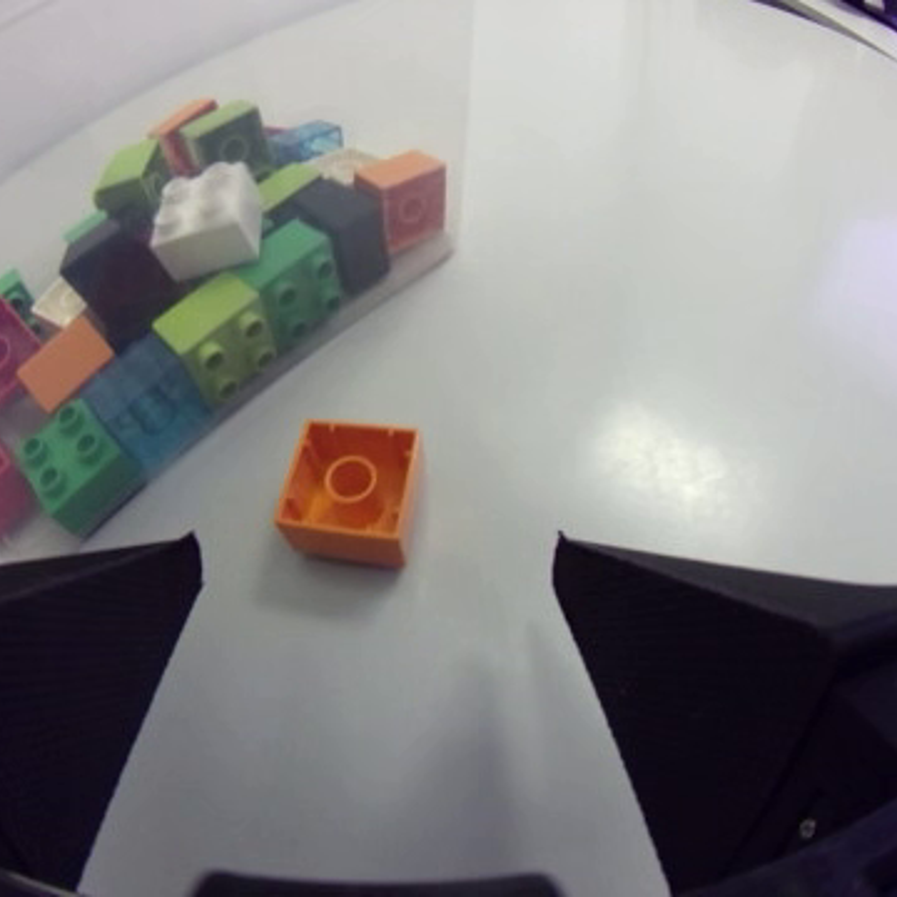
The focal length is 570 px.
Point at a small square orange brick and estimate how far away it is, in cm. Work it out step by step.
Location: (347, 489)
Opposite edges: (338, 559), (354, 425)
Span in pixels = sqrt((354 - 338)**2 + (559 - 425)**2) = 135 px
Actual span ~ 3.5 cm
Depth = focal length * actual span / span in pixels = 570 * 3.5 / 135 = 14.8 cm
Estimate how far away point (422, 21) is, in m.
0.133
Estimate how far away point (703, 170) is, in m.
0.241
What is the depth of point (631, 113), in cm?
28.5
